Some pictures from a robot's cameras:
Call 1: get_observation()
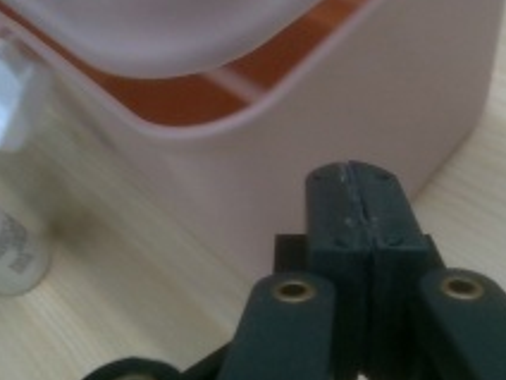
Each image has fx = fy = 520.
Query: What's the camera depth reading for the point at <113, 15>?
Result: Around 9.0 cm
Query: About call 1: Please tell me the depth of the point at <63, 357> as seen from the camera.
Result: Around 24.0 cm
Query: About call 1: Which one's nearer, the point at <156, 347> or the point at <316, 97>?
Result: The point at <316, 97>
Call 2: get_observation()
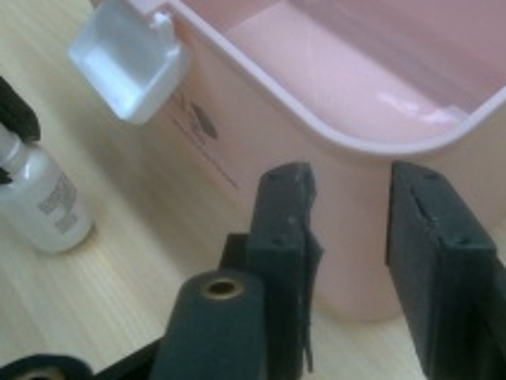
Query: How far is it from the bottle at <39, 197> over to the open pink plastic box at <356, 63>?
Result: Around 19.1 cm
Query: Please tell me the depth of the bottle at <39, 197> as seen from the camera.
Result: Around 22.8 cm
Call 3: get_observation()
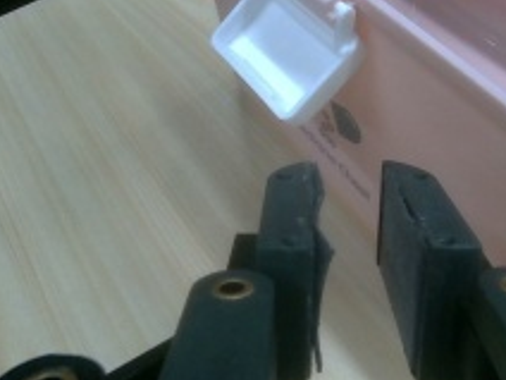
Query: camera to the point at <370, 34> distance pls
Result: Around 13.2 cm
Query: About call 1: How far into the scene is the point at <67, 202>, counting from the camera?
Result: Around 28.8 cm
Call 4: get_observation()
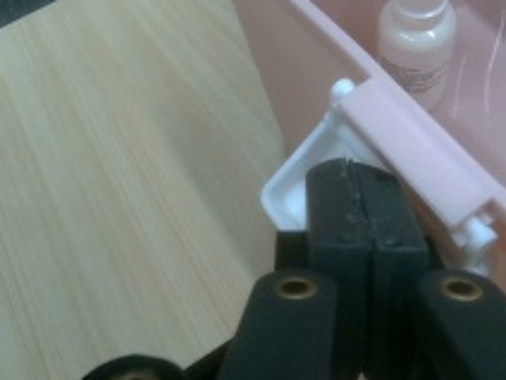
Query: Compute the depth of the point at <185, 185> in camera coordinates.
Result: Around 24.4 cm
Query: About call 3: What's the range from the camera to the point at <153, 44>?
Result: Around 32.7 cm
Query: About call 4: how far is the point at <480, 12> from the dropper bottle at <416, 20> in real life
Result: Around 9.4 cm
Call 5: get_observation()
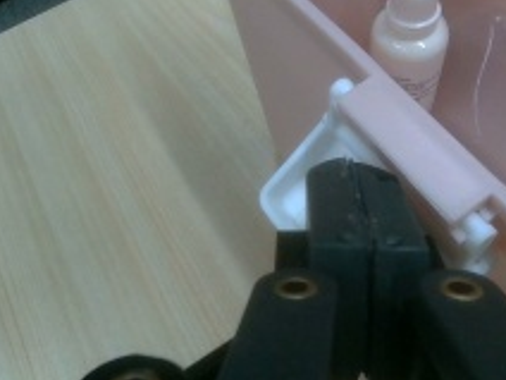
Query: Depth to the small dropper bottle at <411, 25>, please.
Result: Around 18.5 cm
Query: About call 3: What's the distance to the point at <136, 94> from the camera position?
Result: Around 30.5 cm
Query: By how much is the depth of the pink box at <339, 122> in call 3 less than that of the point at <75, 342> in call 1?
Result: 5.6 cm
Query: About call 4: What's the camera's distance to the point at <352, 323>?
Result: Around 7.4 cm
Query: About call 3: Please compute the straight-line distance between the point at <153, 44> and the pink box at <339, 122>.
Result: Around 18.1 cm
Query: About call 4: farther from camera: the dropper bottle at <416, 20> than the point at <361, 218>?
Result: Yes
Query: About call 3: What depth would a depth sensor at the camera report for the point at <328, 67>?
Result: Around 14.1 cm
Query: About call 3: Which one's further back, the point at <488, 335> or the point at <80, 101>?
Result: The point at <80, 101>
